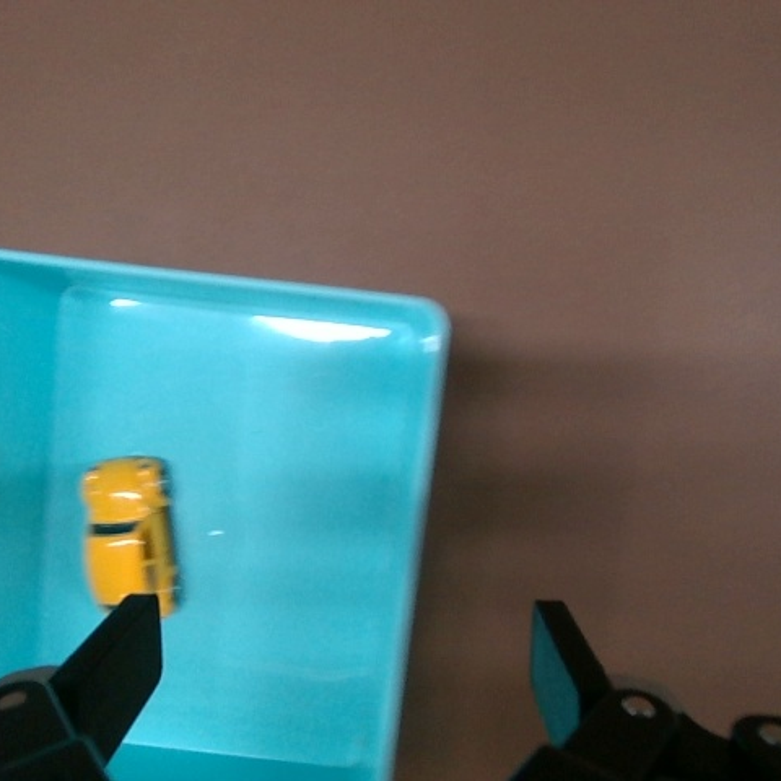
For alignment with the turquoise bin at [287, 399], how much vertical motion in the tool frame does the gripper need? A rough figure will do. Answer in a sentence.
=> Relative to where the jaws point in the wrist view, the turquoise bin at [287, 399] is 4 cm up.
How deep is the yellow beetle car at [130, 560] relative to the fingertips, in the gripper's pointing direction? A rough figure will do. Answer in a sentence.
=> Along where the gripper points, the separation between its tips and the yellow beetle car at [130, 560] is 21 cm.
Operator question: is the yellow beetle car at [130, 560] on the right of the gripper? Yes or no?
=> no
How far in front of the end effector tip, along its axis, is the turquoise bin at [287, 399]? A rough figure will do. Answer in a sentence.
=> For the fingertips to be even with the turquoise bin at [287, 399], the arm must advance 24 cm.
Measure the sideways offset of the turquoise bin at [287, 399] from the jaws. A rough figure will do. Answer in a sentence.
=> The side offset from the fingertips to the turquoise bin at [287, 399] works out to 5 cm left.
